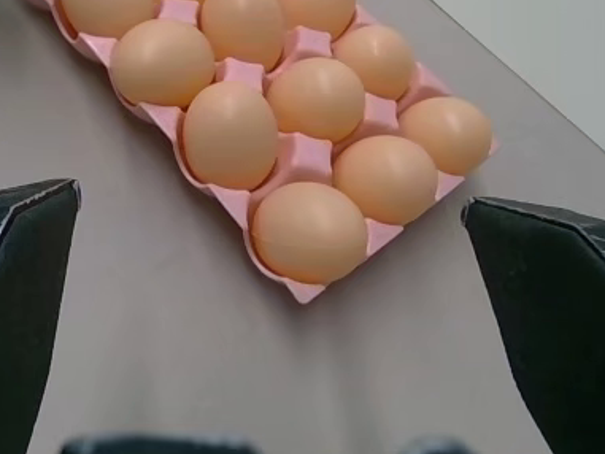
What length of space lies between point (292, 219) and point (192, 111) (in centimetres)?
5.8

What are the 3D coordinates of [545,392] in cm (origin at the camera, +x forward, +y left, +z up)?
(8.7, -3.1, -2.1)

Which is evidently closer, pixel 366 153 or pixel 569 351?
pixel 569 351

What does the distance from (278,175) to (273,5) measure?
83mm

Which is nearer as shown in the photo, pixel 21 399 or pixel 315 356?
pixel 21 399

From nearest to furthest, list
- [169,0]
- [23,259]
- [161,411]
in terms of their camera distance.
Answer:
[23,259] < [161,411] < [169,0]

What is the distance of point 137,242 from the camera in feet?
0.827

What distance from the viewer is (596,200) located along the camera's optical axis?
13.37 inches

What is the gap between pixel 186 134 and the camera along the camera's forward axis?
0.243 meters

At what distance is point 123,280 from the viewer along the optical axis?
241 millimetres

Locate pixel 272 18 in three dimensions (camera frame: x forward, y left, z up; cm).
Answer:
(27.7, 1.3, 9.4)

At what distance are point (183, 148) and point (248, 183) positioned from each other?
0.098ft

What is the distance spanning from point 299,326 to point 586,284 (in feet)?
0.601

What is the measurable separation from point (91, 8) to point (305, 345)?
167 mm

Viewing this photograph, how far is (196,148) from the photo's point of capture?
0.241 m

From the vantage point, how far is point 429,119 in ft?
0.931

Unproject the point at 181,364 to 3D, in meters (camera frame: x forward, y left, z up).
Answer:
(0.231, 0.044, -0.050)

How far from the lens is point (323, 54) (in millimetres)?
290

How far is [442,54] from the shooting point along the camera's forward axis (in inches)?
14.56

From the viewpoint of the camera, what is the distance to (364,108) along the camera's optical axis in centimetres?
27.5

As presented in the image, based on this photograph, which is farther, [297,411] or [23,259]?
[297,411]

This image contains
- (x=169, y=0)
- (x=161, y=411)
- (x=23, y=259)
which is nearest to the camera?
(x=23, y=259)

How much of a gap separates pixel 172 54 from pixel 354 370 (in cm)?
14.4
